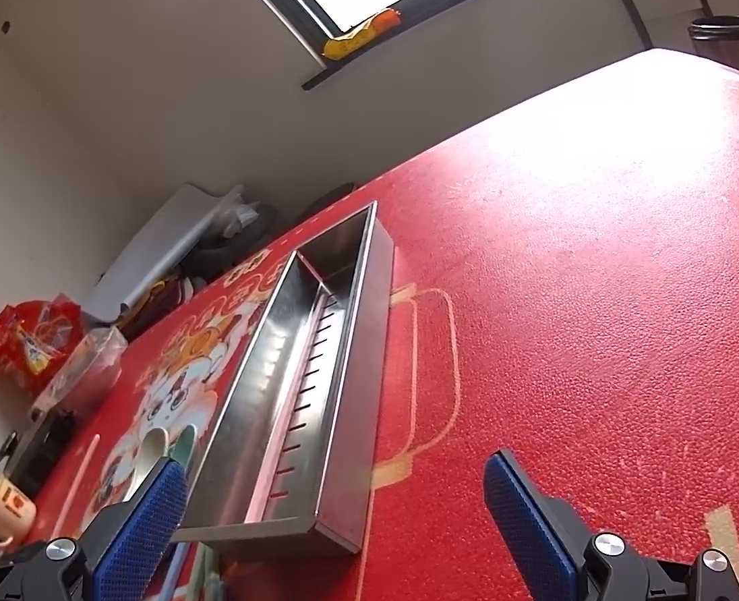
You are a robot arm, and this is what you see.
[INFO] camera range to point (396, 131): 1196 mm
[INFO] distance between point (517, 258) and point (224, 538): 220 mm
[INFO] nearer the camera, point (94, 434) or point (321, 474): point (321, 474)
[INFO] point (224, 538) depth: 143 mm
